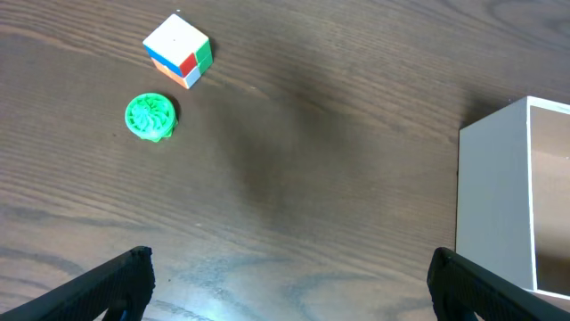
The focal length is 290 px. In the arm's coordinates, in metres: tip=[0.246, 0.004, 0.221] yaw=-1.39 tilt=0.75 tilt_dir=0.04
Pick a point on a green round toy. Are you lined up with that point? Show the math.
Green round toy: at (151, 120)
Spot straight below the gripper: (257, 250)
Gap right in the image ≈ -0.120 m
Gap up in the image ≈ 0.134 m
Image right, in the arm's axes = (cos(yaw), sin(yaw)) = (cos(-1.39), sin(-1.39)) = (0.180, -0.984)
Image up, in the arm's axes = (-sin(yaw), cos(yaw)) = (0.984, 0.180)
Move = gap right × image right + gap up × image up = -0.120 × (0.180, -0.984) + 0.134 × (0.984, 0.180) = (0.110, 0.142) m
New position = tip + move = (0.246, 0.004) + (0.110, 0.142) = (0.356, 0.146) m
Length of the move = √(0.110² + 0.142²) = 0.180 m
Lined up (within 0.02 m)? 0.180 ≥ 0.02, so no
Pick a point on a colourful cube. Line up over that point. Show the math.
Colourful cube: at (176, 45)
Spot straight below the gripper: (257, 250)
Gap right in the image ≈ -0.096 m
Gap up in the image ≈ 0.212 m
Image right, in the arm's axes = (cos(yaw), sin(yaw)) = (cos(-1.39), sin(-1.39)) = (0.180, -0.984)
Image up, in the arm's axes = (-sin(yaw), cos(yaw)) = (0.984, 0.180)
Move = gap right × image right + gap up × image up = -0.096 × (0.180, -0.984) + 0.212 × (0.984, 0.180) = (0.191, 0.133) m
New position = tip + move = (0.246, 0.004) + (0.191, 0.133) = (0.437, 0.137) m
Length of the move = √(0.191² + 0.133²) = 0.233 m
Lined up before the move (within 0.02 m)? 0.233 ≥ 0.02, so no
